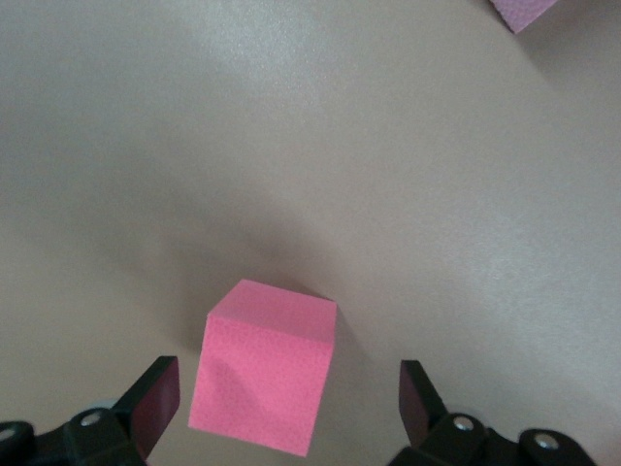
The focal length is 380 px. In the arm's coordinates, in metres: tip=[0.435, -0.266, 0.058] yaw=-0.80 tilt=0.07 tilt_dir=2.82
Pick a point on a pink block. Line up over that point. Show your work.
Pink block: pixel (268, 344)
Going straight down, the gripper lands at: (292, 371)
Offset right in the picture ≈ -0.010 m
Offset up in the picture ≈ 0.013 m
Picture right, in the arm's axes = (cos(yaw), sin(yaw)) = (cos(-0.80), sin(-0.80)) = (0.697, -0.717)
Picture up, in the arm's axes = (-sin(yaw), cos(yaw)) = (0.717, 0.697)
Move = offset right · picture right + offset up · picture up = -0.010 · (0.697, -0.717) + 0.013 · (0.717, 0.697) = (0.002, 0.016) m
New position = tip + move = (0.435, -0.266) + (0.002, 0.016) = (0.437, -0.250) m
Length of the move = √(0.002² + 0.016²) = 0.016 m
Lined up before the move (within 0.02 m)? 0.016 < 0.02, so yes
